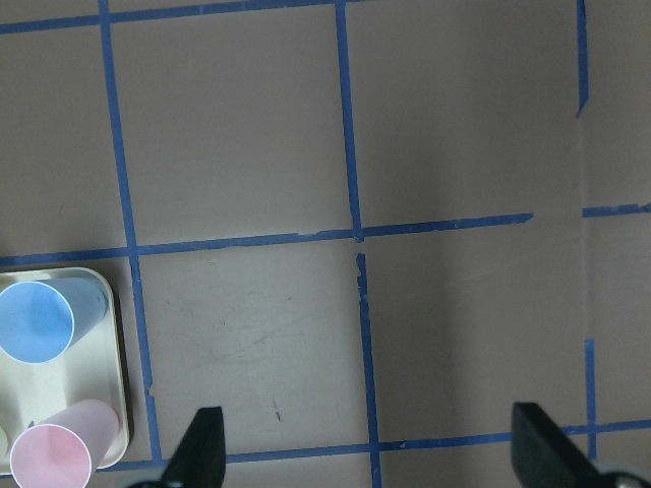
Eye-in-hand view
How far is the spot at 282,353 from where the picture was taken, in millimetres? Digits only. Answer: 513
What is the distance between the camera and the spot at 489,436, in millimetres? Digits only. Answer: 521
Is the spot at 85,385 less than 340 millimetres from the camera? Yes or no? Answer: no
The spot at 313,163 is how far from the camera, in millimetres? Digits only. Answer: 494
